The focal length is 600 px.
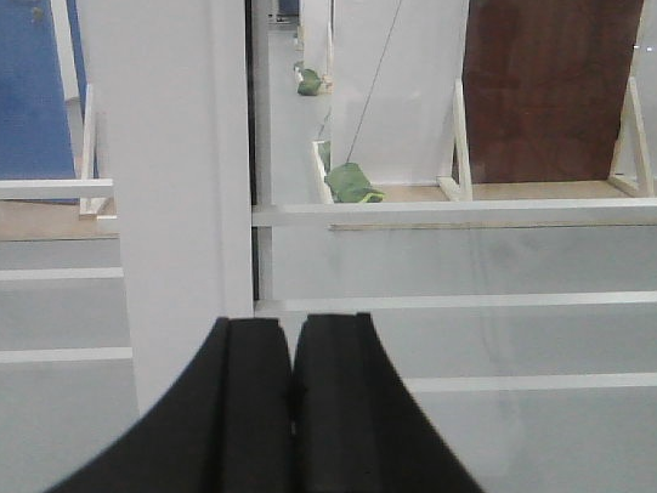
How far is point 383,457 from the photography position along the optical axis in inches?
3.18

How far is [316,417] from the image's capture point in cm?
8.8

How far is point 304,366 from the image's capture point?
100 mm

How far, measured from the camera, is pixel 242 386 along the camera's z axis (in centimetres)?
9.6

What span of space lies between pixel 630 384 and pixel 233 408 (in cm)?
43.4

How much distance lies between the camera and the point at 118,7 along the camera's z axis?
0.309 m

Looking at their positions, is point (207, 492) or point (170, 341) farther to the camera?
point (170, 341)

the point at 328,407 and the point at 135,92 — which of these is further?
the point at 135,92

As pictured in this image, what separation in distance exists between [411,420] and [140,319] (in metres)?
0.323

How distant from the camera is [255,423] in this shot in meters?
0.089

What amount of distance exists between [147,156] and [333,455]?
0.966 feet

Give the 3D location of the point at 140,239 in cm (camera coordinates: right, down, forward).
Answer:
(-11.5, -0.4, 36.1)

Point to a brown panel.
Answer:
(554, 61)

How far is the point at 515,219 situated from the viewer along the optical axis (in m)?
0.400

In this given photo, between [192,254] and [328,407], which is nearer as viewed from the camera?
[328,407]

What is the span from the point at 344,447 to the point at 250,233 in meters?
0.301

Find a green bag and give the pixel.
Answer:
(352, 186)

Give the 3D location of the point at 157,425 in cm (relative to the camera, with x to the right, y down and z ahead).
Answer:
(-2.3, 2.4, 8.3)

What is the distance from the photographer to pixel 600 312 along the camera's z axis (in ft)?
1.422
